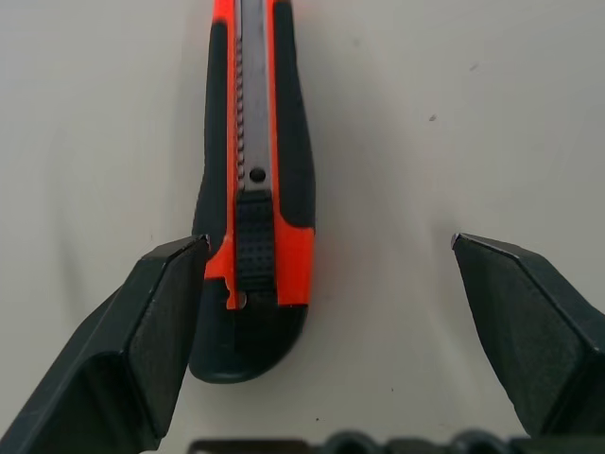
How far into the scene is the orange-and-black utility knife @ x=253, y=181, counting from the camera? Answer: 0.114 m
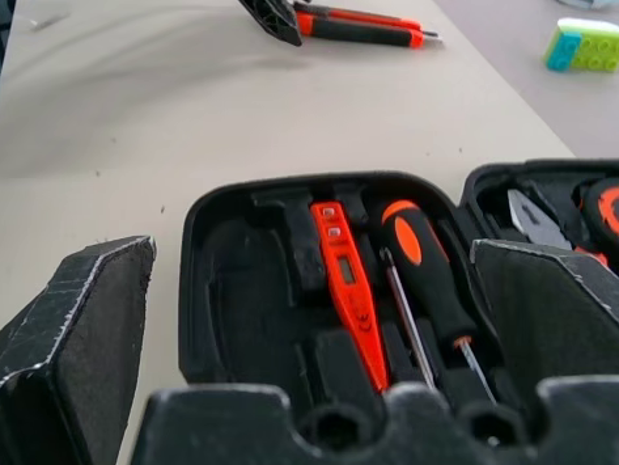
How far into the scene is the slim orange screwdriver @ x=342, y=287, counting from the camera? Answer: 0.240 m
